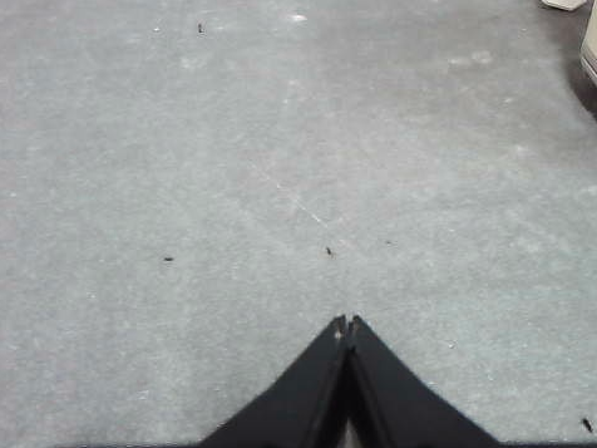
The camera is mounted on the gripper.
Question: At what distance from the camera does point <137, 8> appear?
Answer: 0.481 m

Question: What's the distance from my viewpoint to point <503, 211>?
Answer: 0.279 m

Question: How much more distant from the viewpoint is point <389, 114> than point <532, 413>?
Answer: 0.150 m

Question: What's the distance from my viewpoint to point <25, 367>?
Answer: 0.228 m

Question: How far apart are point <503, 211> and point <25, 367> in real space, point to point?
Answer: 0.221 m

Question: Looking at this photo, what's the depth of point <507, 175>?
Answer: 0.301 m

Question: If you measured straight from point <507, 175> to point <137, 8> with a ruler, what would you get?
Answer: 0.339 m

